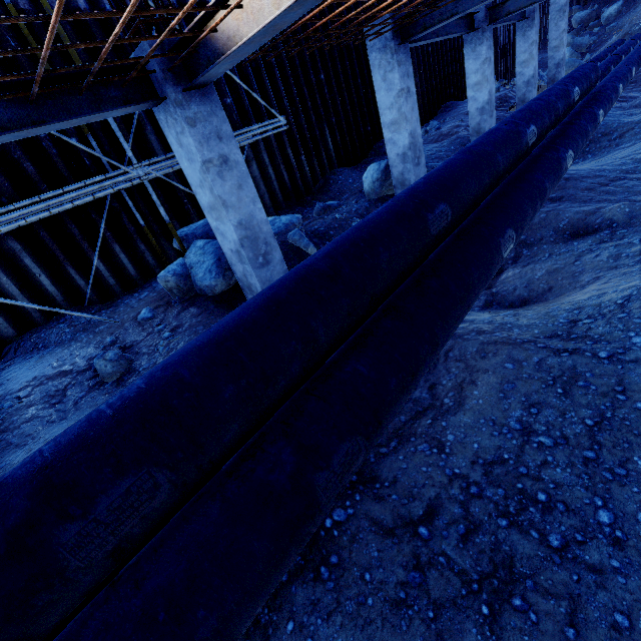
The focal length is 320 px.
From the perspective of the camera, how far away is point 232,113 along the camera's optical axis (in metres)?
8.76

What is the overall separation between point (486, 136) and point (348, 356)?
3.93 m

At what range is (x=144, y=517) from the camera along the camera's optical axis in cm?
150

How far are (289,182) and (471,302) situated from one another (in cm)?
901

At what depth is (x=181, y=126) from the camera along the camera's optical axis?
12.8 ft

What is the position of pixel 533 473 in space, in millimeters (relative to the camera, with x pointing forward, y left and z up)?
(2469, -1639, -1177)

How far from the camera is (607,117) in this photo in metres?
12.7

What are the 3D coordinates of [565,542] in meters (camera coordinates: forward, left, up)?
(2.10, -1.60, -1.45)

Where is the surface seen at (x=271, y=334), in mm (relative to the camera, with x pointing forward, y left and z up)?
(1968, 298, -83)

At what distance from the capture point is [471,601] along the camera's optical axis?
6.52 feet

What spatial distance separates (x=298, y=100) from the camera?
10.4 m

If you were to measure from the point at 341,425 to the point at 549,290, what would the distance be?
5.42 meters

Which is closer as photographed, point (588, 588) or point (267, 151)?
point (588, 588)

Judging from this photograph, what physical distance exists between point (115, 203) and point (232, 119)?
3995 mm

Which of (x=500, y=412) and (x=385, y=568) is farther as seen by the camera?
(x=500, y=412)

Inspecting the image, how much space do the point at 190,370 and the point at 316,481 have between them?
0.97 m

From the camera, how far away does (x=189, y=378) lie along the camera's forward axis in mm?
1711

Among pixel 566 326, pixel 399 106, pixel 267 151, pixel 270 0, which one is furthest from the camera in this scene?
pixel 267 151

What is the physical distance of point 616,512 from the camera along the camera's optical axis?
2141 millimetres

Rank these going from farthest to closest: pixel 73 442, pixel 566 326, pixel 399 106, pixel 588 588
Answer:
pixel 399 106, pixel 566 326, pixel 588 588, pixel 73 442

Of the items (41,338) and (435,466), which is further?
(41,338)

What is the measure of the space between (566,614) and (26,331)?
349 inches

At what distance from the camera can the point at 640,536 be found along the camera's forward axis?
2.02 m
